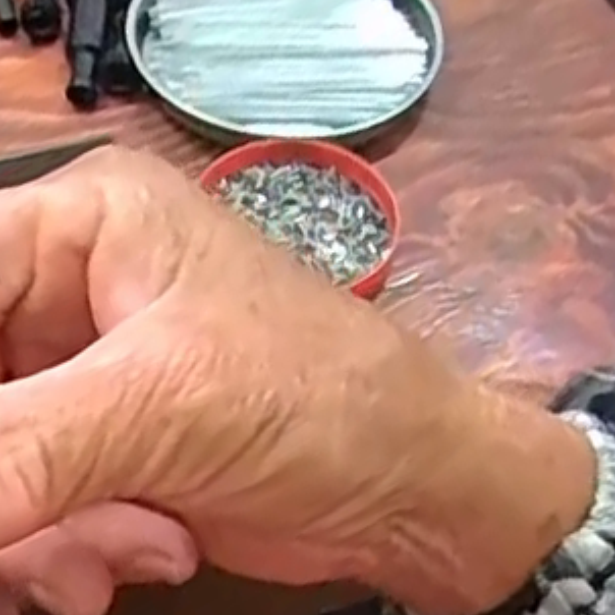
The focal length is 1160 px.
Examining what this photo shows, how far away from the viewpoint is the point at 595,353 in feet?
1.452

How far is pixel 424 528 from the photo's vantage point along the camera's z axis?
0.723 feet

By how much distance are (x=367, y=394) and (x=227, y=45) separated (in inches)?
14.07

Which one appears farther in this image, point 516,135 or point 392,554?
point 516,135

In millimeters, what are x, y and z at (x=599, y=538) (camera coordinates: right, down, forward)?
(59, 46, 229)

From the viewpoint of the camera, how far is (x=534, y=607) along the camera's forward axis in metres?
0.231

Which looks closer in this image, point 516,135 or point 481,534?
point 481,534

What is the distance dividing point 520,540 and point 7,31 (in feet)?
1.293

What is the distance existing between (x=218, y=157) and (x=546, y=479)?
0.285 metres

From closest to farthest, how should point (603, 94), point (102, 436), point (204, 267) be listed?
1. point (102, 436)
2. point (204, 267)
3. point (603, 94)

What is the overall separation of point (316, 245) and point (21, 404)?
28.2 cm

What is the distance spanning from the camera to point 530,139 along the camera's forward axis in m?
0.515

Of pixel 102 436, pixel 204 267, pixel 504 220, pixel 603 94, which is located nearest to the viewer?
pixel 102 436

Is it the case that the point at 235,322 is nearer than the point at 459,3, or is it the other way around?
the point at 235,322

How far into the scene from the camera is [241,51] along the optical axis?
1.730ft

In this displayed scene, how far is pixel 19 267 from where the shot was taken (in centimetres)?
20.6

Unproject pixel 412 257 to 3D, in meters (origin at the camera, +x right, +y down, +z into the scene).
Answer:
(0.042, -0.020, 0.464)

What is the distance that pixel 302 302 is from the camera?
0.205 metres

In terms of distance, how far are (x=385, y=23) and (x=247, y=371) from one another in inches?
15.26

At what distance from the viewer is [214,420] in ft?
0.597

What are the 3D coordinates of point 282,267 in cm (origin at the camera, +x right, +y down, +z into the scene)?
(-0.5, -0.7, 20.9)

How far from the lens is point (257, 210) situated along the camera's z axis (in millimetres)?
464

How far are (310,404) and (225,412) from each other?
0.057ft
